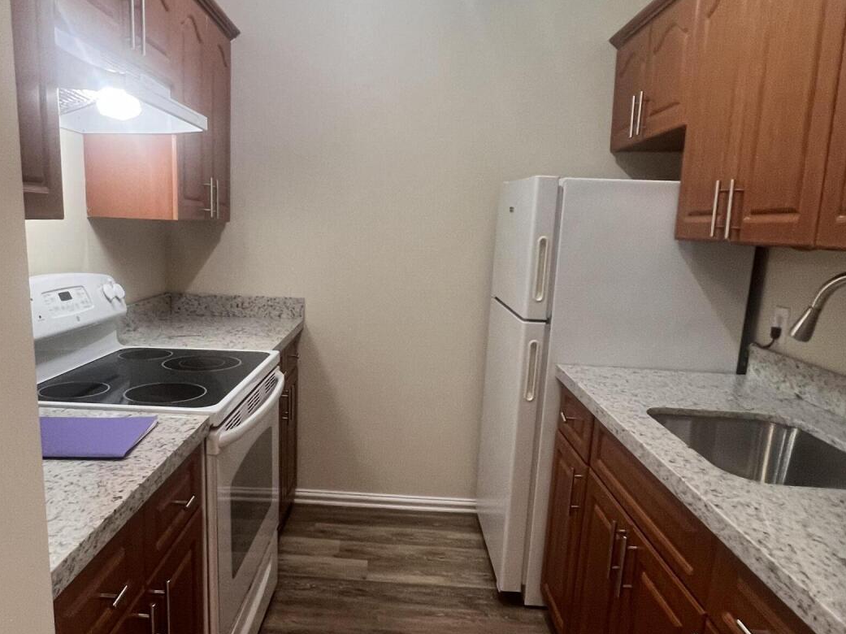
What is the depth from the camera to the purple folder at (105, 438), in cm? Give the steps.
Edges: (39, 424), (155, 424)
Real span across the line of sight ~ 25.1 cm
Span in pixels = 155 - 39 = 116 px
Focal length ~ 610 px
Depth = focal length * real span / span in pixels = 610 * 25.1 / 116 = 132.0 cm
